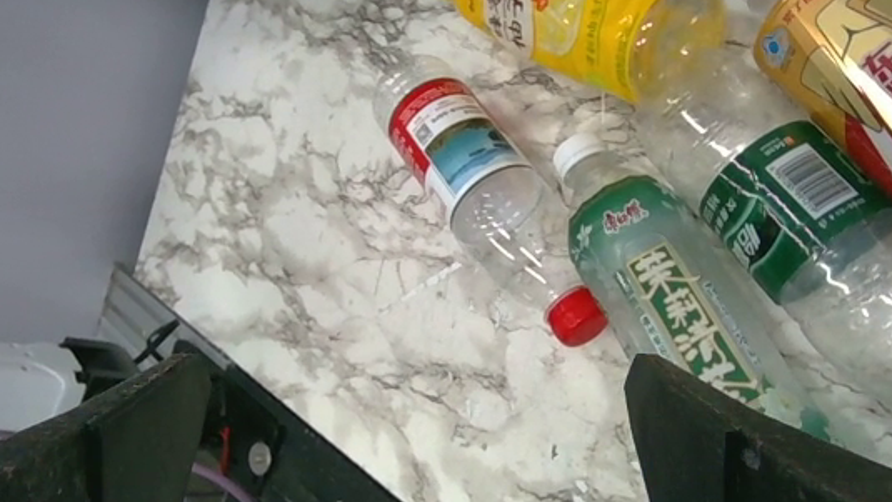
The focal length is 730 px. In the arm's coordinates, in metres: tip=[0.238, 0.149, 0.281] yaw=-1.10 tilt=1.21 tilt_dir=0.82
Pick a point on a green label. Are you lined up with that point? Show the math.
Green label: at (791, 192)
Spot straight below the gripper: (806, 395)
Offset right in the image ≈ 0.021 m (as if seen from straight overhead; perspective puts the point's pixel left of the landing spot)
Offset up in the image ≈ 0.081 m
Image right, in the arm's axes = (cos(yaw), sin(yaw)) = (cos(-1.10), sin(-1.10)) = (0.454, -0.891)
Image up, in the arm's axes = (-sin(yaw), cos(yaw)) = (0.891, 0.454)
Move = offset right × image right + offset up × image up = 0.021 × (0.454, -0.891) + 0.081 × (0.891, 0.454) = (0.082, 0.018) m
New position = tip + move = (0.238, 0.149) + (0.082, 0.018) = (0.320, 0.167) m
Distance to move = √(0.082² + 0.018²) = 0.084 m
Lined up (within 0.02 m)? 0.084 ≥ 0.02, so no
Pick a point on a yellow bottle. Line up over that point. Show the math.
Yellow bottle: at (609, 20)
Spot straight below the gripper: (806, 395)
Offset right in the image ≈ -0.052 m
Offset up in the image ≈ 0.185 m
Image right, in the arm's axes = (cos(yaw), sin(yaw)) = (cos(-1.10), sin(-1.10)) = (0.454, -0.891)
Image up, in the arm's axes = (-sin(yaw), cos(yaw)) = (0.891, 0.454)
Move = offset right × image right + offset up × image up = -0.052 × (0.454, -0.891) + 0.185 × (0.891, 0.454) = (0.141, 0.130) m
New position = tip + move = (0.238, 0.149) + (0.141, 0.130) = (0.379, 0.279) m
Distance to move = √(0.141² + 0.130²) = 0.192 m
Lined up before moving (within 0.02 m)? 0.192 ≥ 0.02, so no
